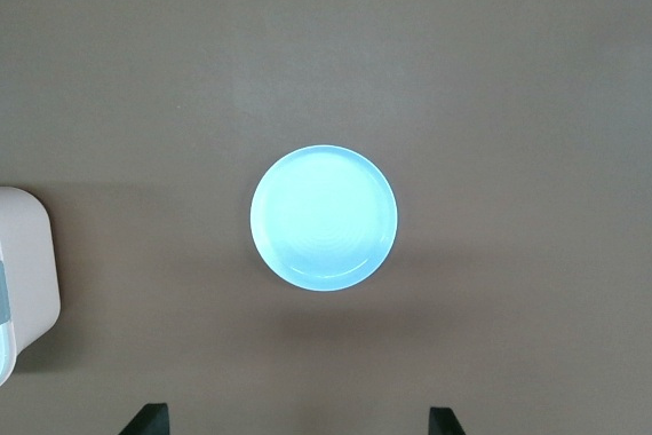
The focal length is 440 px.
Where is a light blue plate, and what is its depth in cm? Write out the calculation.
Position in the image: (324, 216)
Opposite edges: (251, 218), (397, 218)
Size in the image = 397 - 251 = 146 px
Actual size ≈ 18.5 cm
Depth = focal length * actual size / size in the image = 440 * 18.5 / 146 = 55.8 cm
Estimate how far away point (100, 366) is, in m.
0.616
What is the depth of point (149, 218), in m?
0.573
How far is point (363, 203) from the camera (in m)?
0.568
